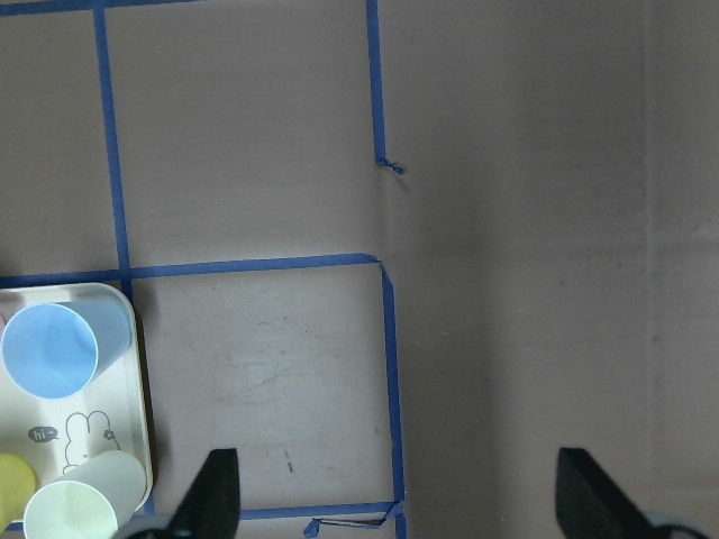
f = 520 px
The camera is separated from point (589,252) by 18.5 in.
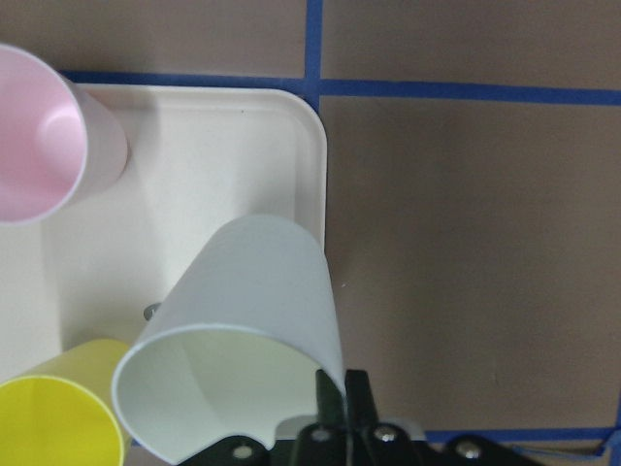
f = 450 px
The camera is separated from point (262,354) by 7.2 in.
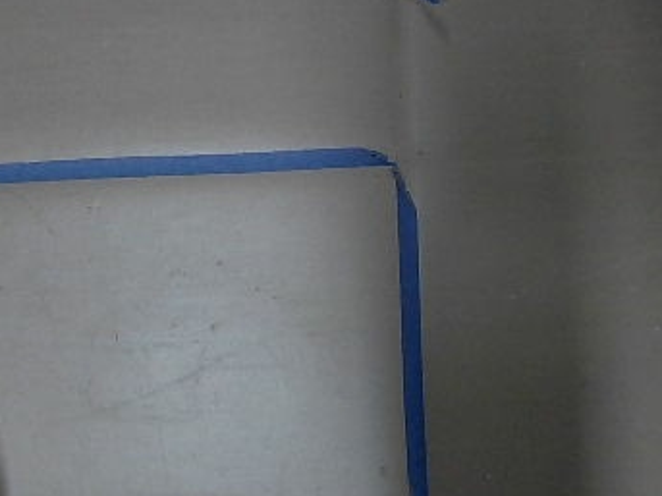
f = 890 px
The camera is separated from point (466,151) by 17.3 in.
